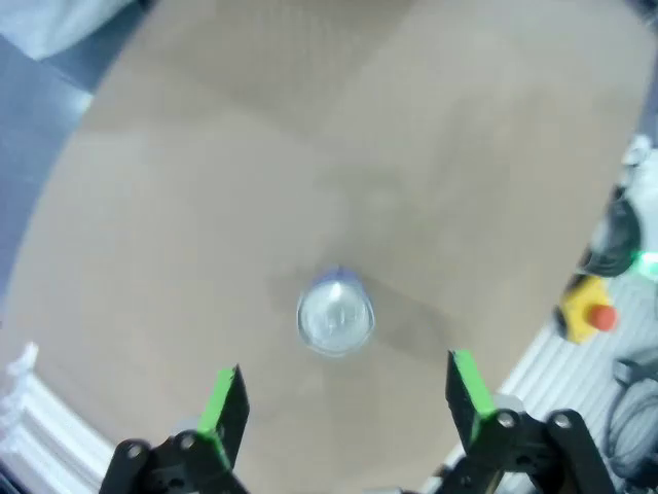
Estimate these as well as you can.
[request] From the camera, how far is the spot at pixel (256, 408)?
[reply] Maybe 38.1 cm.
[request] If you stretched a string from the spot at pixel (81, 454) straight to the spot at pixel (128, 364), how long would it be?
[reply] It's about 18.3 cm.
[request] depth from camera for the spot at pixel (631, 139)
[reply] Roughly 35.5 cm from the viewpoint.
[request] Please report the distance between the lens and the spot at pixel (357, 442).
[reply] I'd say 38.3 cm.
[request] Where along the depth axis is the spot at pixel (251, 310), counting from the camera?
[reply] Approximately 37.4 cm.
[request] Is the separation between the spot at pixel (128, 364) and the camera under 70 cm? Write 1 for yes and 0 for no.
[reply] 1
